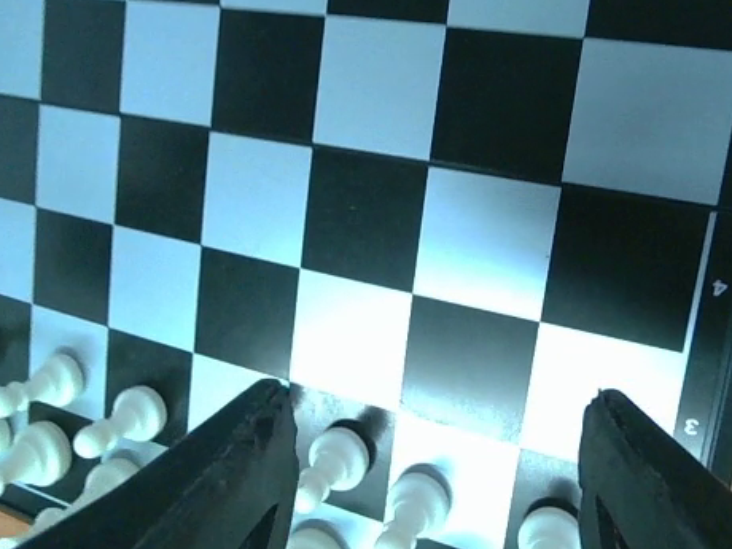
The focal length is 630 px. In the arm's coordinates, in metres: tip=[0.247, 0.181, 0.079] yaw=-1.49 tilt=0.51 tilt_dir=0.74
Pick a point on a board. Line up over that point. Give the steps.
Board: at (424, 140)
Going straight down, the gripper lands at: (519, 317)
Gap right in the image ≈ -0.023 m
Gap up in the image ≈ 0.041 m
Image right, in the arm's axes = (cos(yaw), sin(yaw)) = (cos(-1.49), sin(-1.49)) = (0.081, -0.997)
Image up, in the arm's axes = (-sin(yaw), cos(yaw)) = (0.997, 0.081)
Move = gap right × image right + gap up × image up = -0.023 × (0.081, -0.997) + 0.041 × (0.997, 0.081) = (0.039, 0.026) m
Target = tip + move = (0.247, 0.181) + (0.039, 0.026) = (0.286, 0.207) m
Length of the move = √(0.039² + 0.026²) = 0.047 m
Lined up to begin with (within 0.02 m)? 0.047 ≥ 0.02, so no
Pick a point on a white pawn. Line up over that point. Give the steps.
White pawn: at (420, 502)
Going straight down, the gripper lands at: (519, 317)
Gap right in the image ≈ -0.023 m
Gap up in the image ≈ -0.046 m
Image right, in the arm's axes = (cos(yaw), sin(yaw)) = (cos(-1.49), sin(-1.49)) = (0.081, -0.997)
Image up, in the arm's axes = (-sin(yaw), cos(yaw)) = (0.997, 0.081)
Move = gap right × image right + gap up × image up = -0.023 × (0.081, -0.997) + (-0.046) × (0.997, 0.081) = (-0.048, 0.019) m
Target = tip + move = (0.247, 0.181) + (-0.048, 0.019) = (0.199, 0.200) m
Length of the move = √((-0.048)² + 0.019²) = 0.052 m
Lined up to begin with (within 0.02 m)? 0.052 ≥ 0.02, so no
